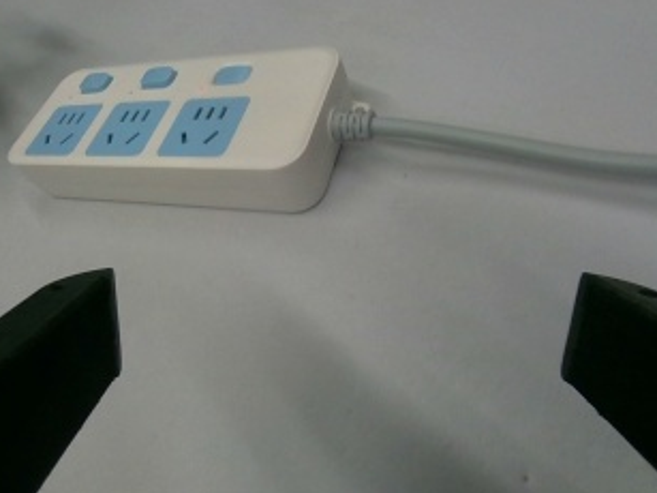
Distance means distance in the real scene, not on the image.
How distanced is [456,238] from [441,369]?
4.7 centimetres

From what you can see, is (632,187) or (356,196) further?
(356,196)

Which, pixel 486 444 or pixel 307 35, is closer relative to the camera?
pixel 486 444

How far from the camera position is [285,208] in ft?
0.620

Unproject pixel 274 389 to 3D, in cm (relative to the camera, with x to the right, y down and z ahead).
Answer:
(-1.8, 4.8, 15.5)

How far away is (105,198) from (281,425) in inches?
5.80

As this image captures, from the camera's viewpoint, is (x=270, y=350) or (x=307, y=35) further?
(x=307, y=35)

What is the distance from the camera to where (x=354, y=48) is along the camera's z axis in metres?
0.243

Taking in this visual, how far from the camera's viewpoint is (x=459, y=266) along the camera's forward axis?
16.2cm

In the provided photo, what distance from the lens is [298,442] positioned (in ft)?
0.472

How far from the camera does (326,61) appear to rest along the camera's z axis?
7.66 inches

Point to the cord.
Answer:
(544, 153)

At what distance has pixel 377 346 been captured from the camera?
0.154 meters

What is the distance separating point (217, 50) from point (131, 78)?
0.067m

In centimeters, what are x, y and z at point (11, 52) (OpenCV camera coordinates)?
(-26.3, -16.1, 36.5)

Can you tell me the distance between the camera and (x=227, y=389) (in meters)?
0.159

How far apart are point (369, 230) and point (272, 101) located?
0.216ft

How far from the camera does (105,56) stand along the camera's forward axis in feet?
1.035
